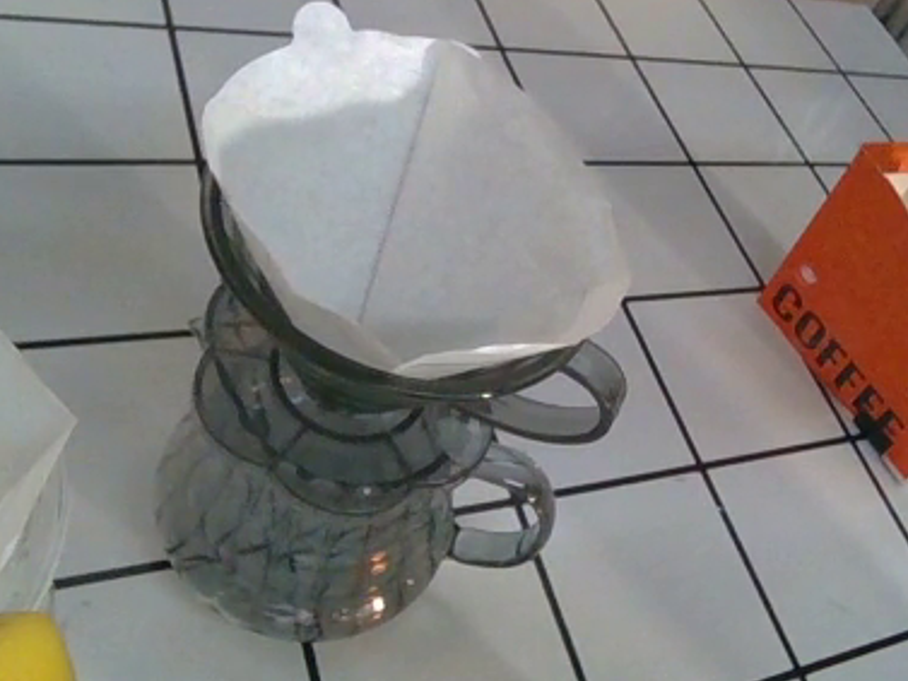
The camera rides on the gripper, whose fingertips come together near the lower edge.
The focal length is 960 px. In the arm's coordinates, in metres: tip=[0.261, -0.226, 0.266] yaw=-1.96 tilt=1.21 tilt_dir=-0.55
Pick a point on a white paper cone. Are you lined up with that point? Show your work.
White paper cone: at (413, 205)
Going straight down, the gripper lands: below the image
Gap right in the image ≈ 0.002 m
Gap up in the image ≈ 0.172 m
Image right, in the arm's axes = (cos(yaw), sin(yaw)) = (cos(-1.96), sin(-1.96)) = (-0.379, -0.925)
Image up, in the arm's axes = (-sin(yaw), cos(yaw)) = (0.925, -0.379)
Move = gap right × image right + gap up × image up = 0.002 × (-0.379, -0.925) + 0.172 × (0.925, -0.379) = (0.158, -0.067) m
New position = tip + move = (0.261, -0.226) + (0.158, -0.067) = (0.419, -0.293) m
Length of the move = √(0.158² + (-0.067)²) = 0.172 m
Lined up (within 0.02 m)? 0.172 ≥ 0.02, so no
